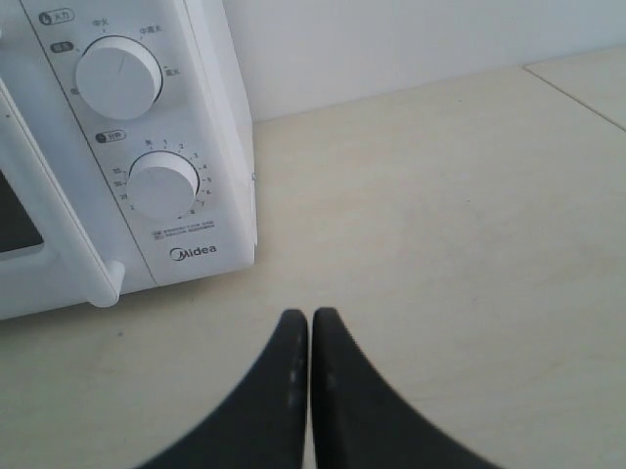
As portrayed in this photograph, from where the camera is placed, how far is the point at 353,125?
61.8 centimetres

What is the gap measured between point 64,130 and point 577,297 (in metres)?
0.359

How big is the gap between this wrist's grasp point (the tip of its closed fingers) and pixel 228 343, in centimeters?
25.2

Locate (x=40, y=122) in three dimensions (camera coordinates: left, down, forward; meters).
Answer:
(0.170, -0.058, 0.305)

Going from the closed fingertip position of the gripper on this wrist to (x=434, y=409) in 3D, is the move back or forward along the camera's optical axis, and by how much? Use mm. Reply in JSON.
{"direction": "forward", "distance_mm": 166}

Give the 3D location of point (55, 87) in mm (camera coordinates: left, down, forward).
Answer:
(155, -77, 294)

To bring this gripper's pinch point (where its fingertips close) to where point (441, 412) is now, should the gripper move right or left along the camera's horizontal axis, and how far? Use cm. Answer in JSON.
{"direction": "right", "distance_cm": 7.7}

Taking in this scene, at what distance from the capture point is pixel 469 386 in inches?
11.60

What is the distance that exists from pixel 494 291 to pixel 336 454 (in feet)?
1.042

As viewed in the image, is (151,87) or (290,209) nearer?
(151,87)

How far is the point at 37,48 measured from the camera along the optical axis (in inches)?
11.03

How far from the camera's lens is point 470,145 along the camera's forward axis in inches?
20.75

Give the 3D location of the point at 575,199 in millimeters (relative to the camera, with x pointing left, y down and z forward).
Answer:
(-228, -13, 421)

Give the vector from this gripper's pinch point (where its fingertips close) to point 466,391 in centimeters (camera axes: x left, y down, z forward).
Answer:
(-9.4, 7.4, 17.3)

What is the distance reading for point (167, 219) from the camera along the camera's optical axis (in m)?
0.341

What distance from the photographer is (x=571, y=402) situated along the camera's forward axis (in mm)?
275

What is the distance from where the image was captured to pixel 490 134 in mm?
540

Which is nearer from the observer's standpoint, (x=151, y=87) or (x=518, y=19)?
(x=151, y=87)

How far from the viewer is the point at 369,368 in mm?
89

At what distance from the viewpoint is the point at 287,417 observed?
7.2cm

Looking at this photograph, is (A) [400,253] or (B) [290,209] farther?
(B) [290,209]

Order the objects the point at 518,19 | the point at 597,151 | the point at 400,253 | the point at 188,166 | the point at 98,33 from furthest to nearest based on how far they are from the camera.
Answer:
the point at 518,19 > the point at 597,151 > the point at 400,253 > the point at 188,166 > the point at 98,33

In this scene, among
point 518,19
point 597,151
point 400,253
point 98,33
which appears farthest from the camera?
point 518,19

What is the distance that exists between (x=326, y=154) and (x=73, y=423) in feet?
1.204

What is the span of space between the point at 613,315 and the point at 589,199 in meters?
0.133

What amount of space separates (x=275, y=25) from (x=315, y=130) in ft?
0.451

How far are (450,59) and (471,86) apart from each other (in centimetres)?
4.8
